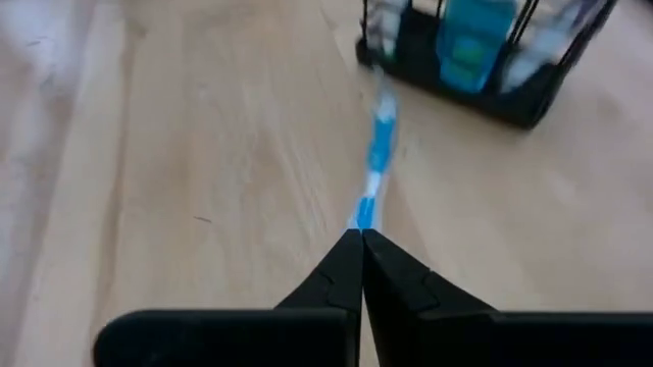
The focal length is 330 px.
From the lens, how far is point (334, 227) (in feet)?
0.683

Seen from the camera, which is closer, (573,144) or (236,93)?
(573,144)

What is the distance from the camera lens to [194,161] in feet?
0.789

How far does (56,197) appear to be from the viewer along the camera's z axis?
9.02 inches

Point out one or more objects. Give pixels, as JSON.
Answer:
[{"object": "small black wire-mesh caddy", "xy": [480, 97]}]

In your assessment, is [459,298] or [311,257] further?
[311,257]

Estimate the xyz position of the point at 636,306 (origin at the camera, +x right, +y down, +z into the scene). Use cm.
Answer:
(16.5, 6.5, 17.6)

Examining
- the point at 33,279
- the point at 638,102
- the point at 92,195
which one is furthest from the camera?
the point at 638,102

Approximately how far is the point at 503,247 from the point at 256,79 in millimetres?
229

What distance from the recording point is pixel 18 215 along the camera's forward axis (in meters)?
0.222

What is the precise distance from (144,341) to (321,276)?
0.040 meters

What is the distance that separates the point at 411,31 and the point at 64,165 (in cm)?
28.7

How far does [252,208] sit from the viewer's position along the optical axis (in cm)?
21.8

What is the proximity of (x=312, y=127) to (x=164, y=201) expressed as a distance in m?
0.117

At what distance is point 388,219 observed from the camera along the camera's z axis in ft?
0.688

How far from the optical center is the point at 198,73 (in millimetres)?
292

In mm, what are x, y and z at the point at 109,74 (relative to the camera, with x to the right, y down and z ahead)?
(-198, -101, 297)

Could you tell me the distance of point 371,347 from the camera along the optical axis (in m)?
0.172
